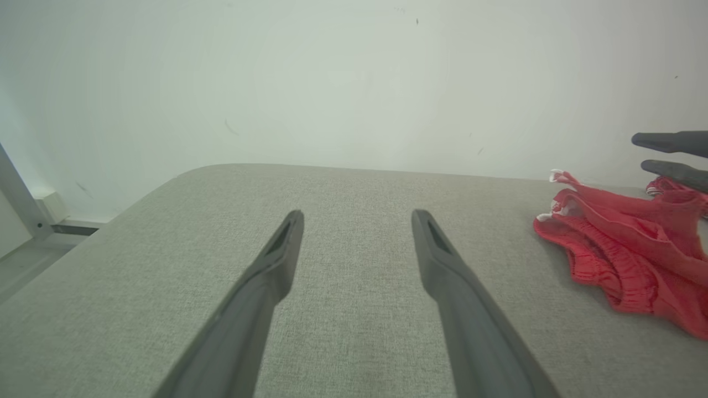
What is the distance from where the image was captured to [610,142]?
611 mm

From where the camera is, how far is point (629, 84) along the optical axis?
0.547m

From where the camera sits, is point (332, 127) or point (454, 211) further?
point (332, 127)

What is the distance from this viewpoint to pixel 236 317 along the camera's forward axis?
2.55 inches

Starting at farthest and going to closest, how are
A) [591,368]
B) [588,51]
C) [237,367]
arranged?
[588,51] → [591,368] → [237,367]

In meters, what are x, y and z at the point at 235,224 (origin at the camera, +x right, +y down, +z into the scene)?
(-0.141, 0.017, 0.318)

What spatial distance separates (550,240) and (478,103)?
0.414 meters

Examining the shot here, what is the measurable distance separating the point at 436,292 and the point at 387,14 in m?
0.594

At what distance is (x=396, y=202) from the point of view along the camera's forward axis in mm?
363

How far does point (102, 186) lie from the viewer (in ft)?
2.361

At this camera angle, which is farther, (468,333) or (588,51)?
(588,51)

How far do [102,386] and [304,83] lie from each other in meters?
0.573

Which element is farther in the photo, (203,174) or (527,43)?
(527,43)

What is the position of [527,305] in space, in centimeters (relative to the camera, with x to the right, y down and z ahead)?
(15.2, 8.4, 22.8)

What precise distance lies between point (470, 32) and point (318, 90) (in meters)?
0.330

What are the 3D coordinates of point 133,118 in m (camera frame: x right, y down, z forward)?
(-0.529, -0.219, 0.625)

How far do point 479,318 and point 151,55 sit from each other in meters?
0.769

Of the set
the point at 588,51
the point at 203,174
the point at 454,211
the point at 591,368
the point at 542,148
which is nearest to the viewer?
the point at 591,368

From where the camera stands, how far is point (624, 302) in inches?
8.39

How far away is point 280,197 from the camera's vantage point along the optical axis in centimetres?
37.1

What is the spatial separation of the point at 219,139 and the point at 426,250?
67.7 cm

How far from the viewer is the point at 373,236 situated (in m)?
0.297

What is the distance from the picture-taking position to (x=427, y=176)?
1.477 ft
